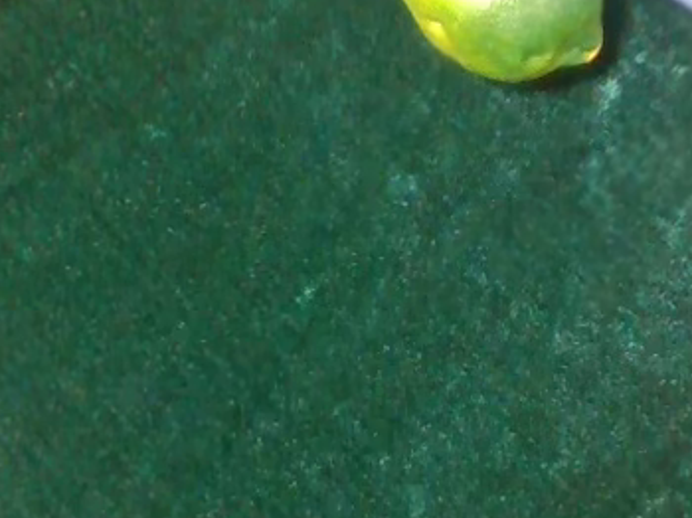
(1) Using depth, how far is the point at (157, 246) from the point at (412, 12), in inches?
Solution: 5.1
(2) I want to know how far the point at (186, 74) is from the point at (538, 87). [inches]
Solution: 5.4
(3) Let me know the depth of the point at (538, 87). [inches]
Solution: 18.5
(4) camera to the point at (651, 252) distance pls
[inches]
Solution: 17.8
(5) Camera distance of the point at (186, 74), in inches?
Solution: 18.8
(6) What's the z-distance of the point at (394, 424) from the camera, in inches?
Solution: 17.2
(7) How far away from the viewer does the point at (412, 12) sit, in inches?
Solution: 18.1
